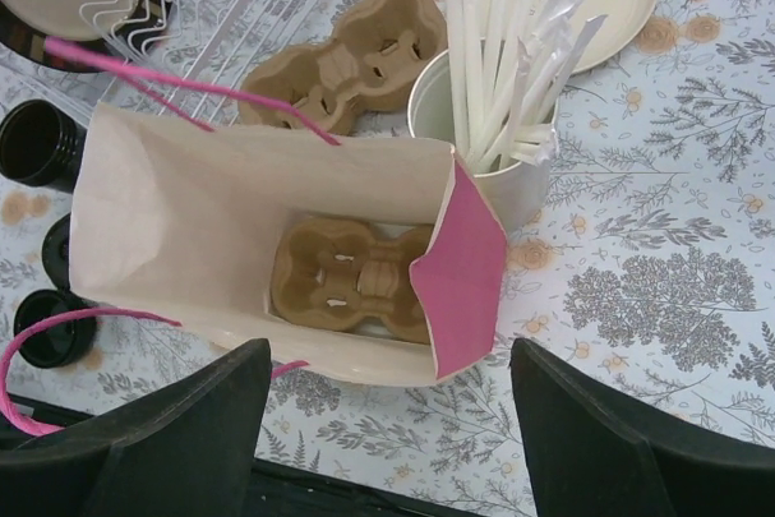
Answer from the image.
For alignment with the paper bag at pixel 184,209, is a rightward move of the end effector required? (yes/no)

No

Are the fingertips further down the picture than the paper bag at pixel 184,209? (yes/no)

Yes

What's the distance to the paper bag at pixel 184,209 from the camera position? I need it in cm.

~33.9 centimeters

